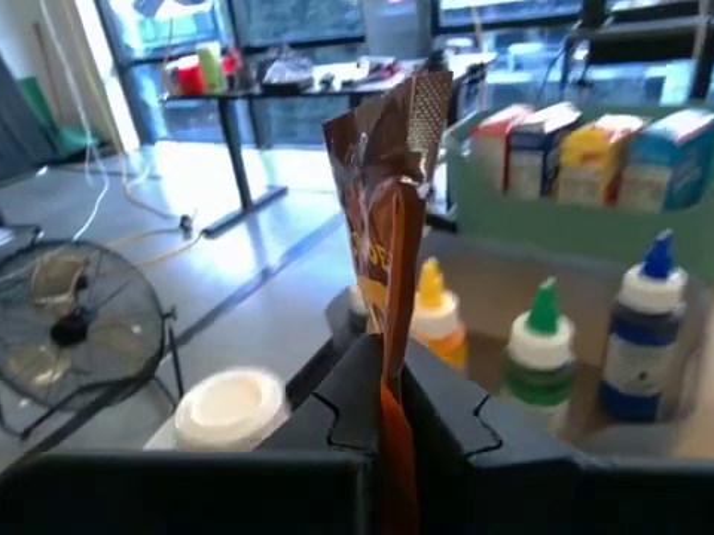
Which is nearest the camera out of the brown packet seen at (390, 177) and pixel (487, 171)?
I'd say the brown packet seen at (390, 177).
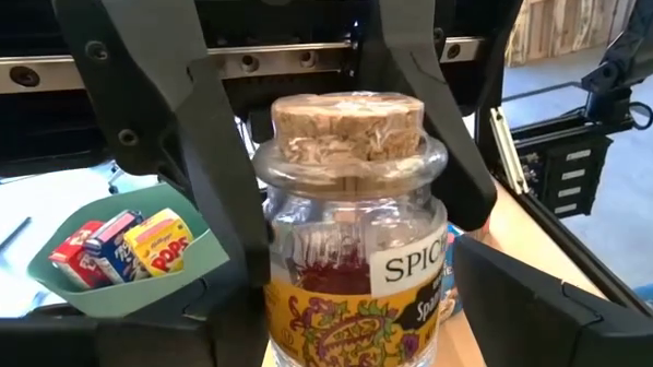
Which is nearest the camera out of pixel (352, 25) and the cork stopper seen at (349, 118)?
I'd say the cork stopper seen at (349, 118).
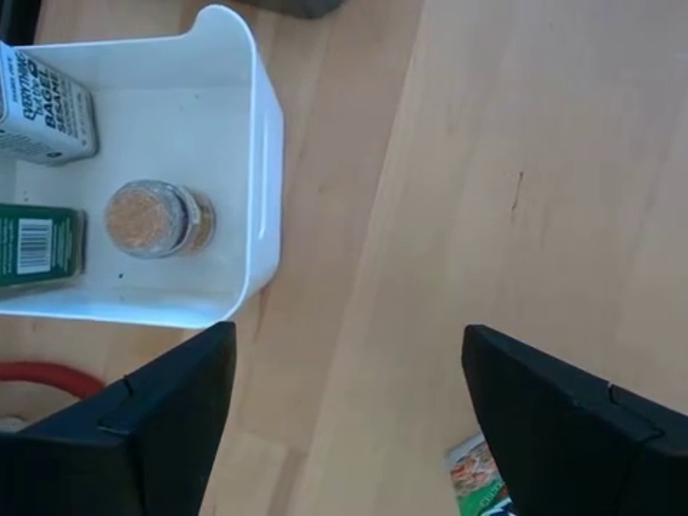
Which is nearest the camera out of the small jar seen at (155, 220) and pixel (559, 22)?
I'd say the small jar seen at (155, 220).
